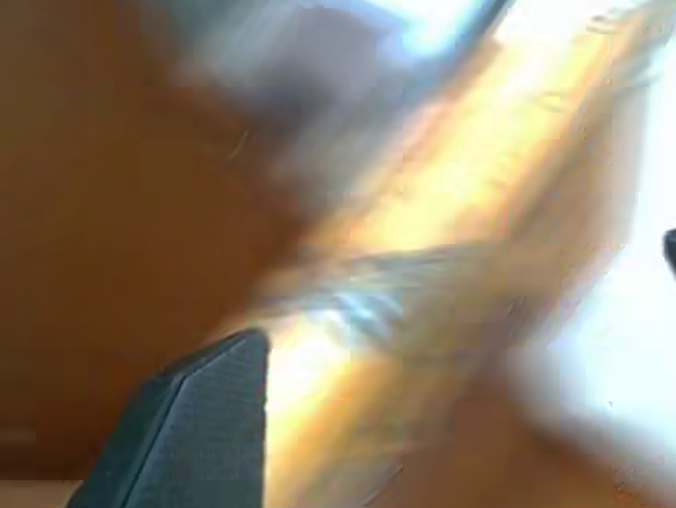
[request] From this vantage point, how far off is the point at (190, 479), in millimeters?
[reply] 82 mm
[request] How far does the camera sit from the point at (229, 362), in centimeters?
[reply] 10.2 cm
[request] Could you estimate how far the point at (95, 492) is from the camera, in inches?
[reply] 2.9 in
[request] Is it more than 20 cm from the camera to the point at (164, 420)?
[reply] no
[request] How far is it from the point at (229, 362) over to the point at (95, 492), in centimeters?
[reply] 3.1 cm
